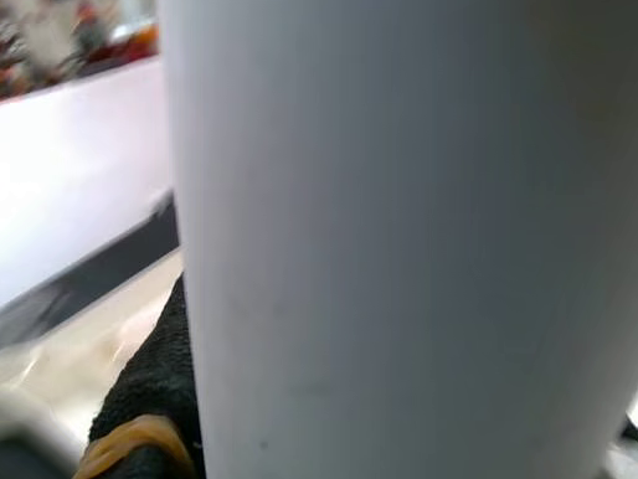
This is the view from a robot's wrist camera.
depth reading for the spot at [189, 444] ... 7 centimeters
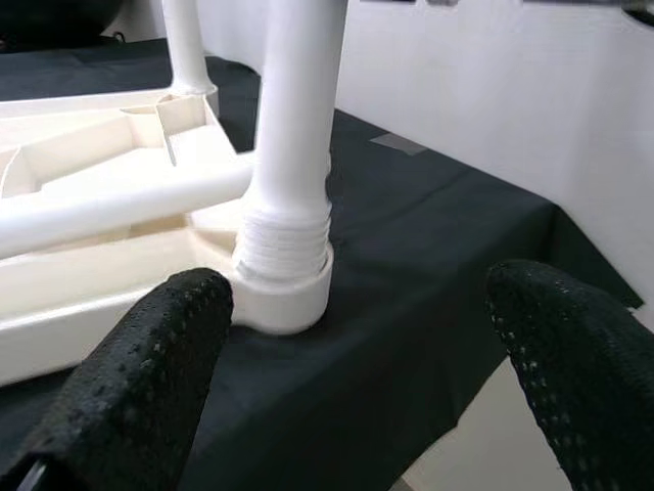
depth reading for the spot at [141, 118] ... 40 centimeters
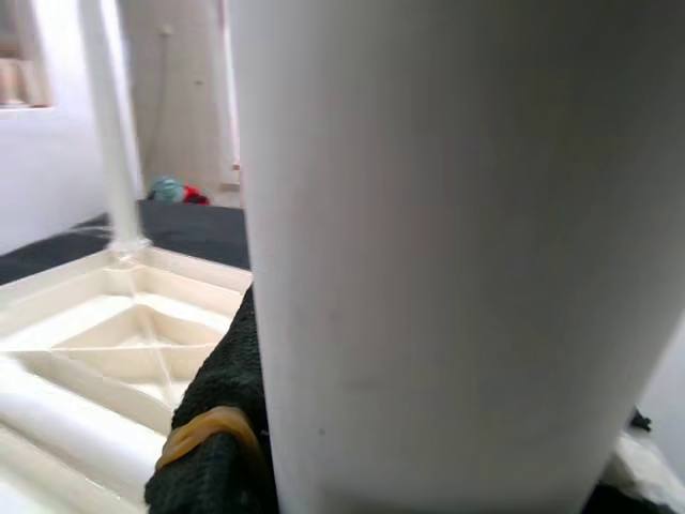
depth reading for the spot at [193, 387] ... 7 centimeters
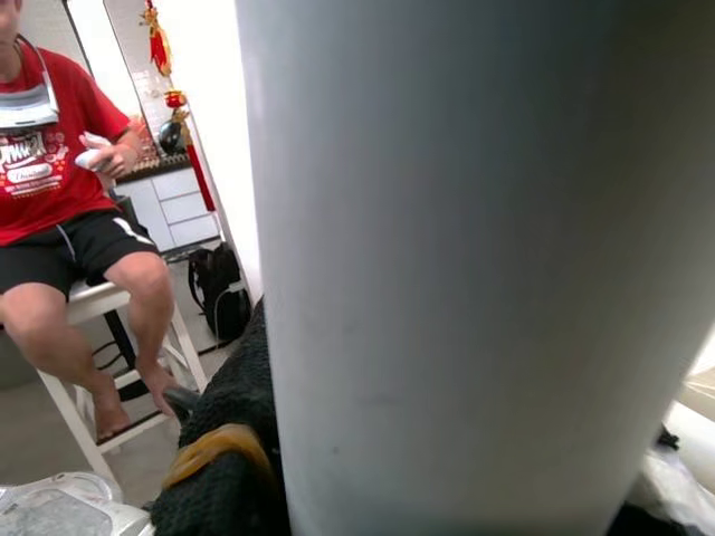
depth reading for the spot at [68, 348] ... 95 centimeters
